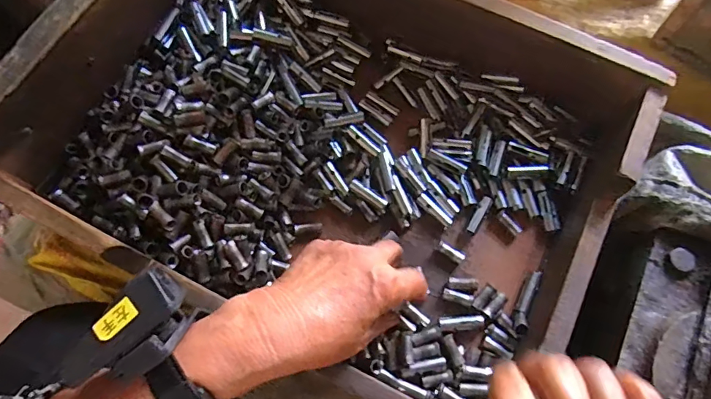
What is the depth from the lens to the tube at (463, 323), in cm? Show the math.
Edges: (438, 325), (485, 321)
True span parallel to the image plane: about 3.9 cm
Span in pixels = sqrt((485 - 438)^2 + (325 - 321)^2) = 47 px
Focal length: about 460 px
Depth = focal length * true span / span in pixels = 460 * 3.9 / 47 = 38.2 cm
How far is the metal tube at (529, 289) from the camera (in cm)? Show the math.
Edges: (537, 270), (520, 311)
True span parallel to the image plane: about 3.7 cm
Span in pixels = sqrt((537 - 520)^2 + (311 - 270)^2) = 44 px
Depth = focal length * true span / span in pixels = 460 * 3.7 / 44 = 38.7 cm
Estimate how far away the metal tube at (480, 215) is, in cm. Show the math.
Edges: (489, 196), (468, 232)
True span parallel to the image plane: about 3.7 cm
Span in pixels = sqrt((489 - 468)^2 + (232 - 196)^2) = 42 px
Depth = focal length * true span / span in pixels = 460 * 3.7 / 42 = 40.5 cm
